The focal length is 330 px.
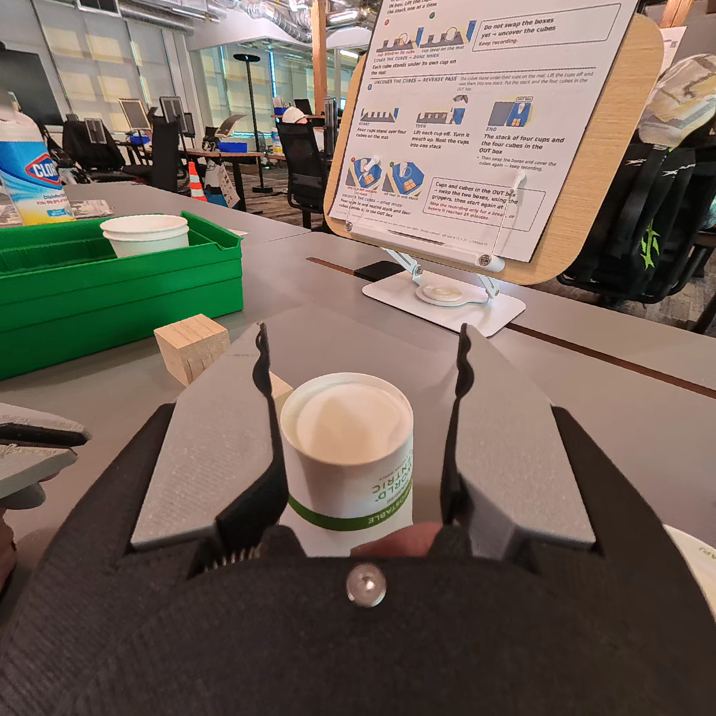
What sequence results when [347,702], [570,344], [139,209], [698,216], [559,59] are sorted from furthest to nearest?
[698,216]
[139,209]
[570,344]
[559,59]
[347,702]

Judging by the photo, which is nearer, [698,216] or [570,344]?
[570,344]

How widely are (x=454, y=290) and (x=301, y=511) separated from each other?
18.20 inches

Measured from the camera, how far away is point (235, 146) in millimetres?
4127

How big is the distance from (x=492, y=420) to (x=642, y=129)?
1.893 meters

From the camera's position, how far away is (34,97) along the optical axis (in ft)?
16.228

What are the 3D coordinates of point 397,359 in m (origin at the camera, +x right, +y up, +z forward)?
(0.047, -0.002, 0.391)

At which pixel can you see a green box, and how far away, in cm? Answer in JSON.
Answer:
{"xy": [95, 283], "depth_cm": 34.8}

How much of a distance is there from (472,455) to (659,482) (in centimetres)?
28.8

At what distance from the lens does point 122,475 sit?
0.233 feet

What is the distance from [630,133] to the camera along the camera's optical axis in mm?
284

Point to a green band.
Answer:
(350,522)

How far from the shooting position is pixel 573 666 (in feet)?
0.138

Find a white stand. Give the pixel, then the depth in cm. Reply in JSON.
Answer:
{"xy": [480, 308], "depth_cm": 50.4}

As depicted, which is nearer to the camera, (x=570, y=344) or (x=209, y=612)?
(x=209, y=612)

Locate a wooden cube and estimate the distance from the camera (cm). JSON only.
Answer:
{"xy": [192, 346], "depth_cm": 31.8}

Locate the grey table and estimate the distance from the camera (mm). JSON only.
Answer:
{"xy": [354, 300], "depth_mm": 524}

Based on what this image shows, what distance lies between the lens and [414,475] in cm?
25.9

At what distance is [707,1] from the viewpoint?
4671mm

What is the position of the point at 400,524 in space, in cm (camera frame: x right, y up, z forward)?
(2.1, -8.1, 16.3)

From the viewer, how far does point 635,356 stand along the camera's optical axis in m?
0.407

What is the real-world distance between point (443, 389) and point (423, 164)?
268 mm
